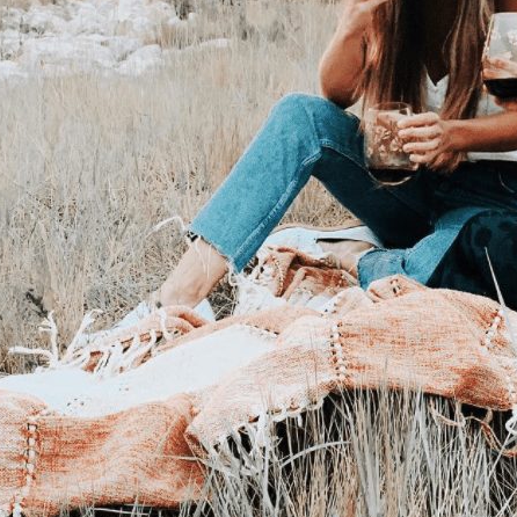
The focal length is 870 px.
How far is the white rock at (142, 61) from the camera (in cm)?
670.7
